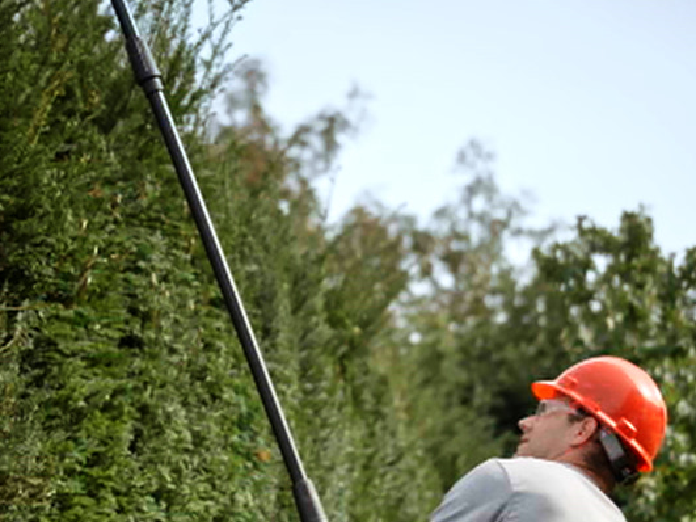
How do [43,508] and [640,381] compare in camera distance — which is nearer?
[640,381]

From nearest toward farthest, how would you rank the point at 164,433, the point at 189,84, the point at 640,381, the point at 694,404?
the point at 640,381, the point at 164,433, the point at 189,84, the point at 694,404

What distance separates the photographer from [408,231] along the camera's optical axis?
3282 cm

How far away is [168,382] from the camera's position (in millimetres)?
6982

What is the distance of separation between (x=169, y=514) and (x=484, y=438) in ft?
38.5

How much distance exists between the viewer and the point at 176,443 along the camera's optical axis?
23.1 ft

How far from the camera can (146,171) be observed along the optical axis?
7204mm

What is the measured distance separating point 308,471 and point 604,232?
8802mm

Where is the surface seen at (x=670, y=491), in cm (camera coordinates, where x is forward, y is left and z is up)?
(1642, -345, -246)

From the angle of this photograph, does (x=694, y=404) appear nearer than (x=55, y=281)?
No

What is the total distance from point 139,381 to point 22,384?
123 centimetres

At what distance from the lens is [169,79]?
26.0 ft

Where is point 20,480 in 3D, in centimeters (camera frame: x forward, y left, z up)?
(536, 119, -80)

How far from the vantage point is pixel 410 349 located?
677 inches

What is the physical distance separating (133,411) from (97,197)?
95 centimetres

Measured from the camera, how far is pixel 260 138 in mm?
23068

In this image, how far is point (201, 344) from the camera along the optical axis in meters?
7.66

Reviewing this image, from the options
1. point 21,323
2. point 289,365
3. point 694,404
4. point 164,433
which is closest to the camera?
point 21,323

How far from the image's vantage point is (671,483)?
16.4m

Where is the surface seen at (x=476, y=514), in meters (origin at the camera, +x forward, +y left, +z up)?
(4.15, -0.35, -0.69)

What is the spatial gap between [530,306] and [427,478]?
28.6ft

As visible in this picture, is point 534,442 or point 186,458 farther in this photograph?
point 186,458

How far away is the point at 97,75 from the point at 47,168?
1.35 m
